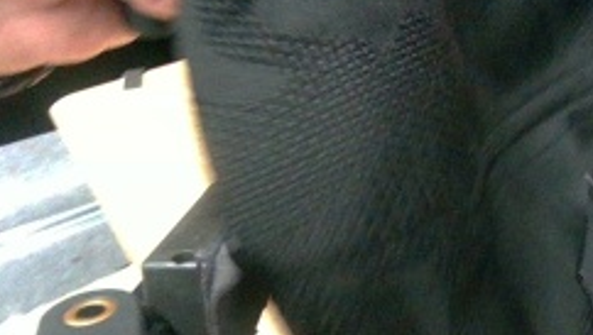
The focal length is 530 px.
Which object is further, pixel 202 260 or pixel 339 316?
pixel 339 316

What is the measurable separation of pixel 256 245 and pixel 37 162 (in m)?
1.487

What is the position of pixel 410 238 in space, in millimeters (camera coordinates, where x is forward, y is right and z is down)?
(108, 24, 15)

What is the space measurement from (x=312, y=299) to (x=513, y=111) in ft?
0.205

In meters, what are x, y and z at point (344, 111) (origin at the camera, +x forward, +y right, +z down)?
(0.104, 0.010, -0.011)

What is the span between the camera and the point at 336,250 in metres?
0.106

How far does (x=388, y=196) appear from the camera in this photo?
4.15 inches

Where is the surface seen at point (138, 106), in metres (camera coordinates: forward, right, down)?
(0.560, -0.154, -0.060)

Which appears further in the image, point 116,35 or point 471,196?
point 116,35

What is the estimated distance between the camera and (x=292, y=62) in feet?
0.344

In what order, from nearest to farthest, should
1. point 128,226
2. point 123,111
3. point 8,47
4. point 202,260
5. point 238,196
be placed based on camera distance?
point 202,260, point 238,196, point 8,47, point 128,226, point 123,111

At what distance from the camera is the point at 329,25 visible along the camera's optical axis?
4.10 inches

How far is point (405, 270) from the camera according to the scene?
0.108m

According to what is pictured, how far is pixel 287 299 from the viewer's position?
9.7 cm

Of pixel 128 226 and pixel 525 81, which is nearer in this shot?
pixel 525 81

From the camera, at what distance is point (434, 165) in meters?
0.107

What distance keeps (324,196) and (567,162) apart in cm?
5.8

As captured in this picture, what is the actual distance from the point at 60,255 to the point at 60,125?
86.1cm

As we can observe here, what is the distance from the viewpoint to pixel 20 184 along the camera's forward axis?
4.569ft

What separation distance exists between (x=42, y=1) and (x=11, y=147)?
1.374 metres

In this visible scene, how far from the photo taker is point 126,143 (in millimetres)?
506

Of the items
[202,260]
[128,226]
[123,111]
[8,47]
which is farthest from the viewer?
[123,111]
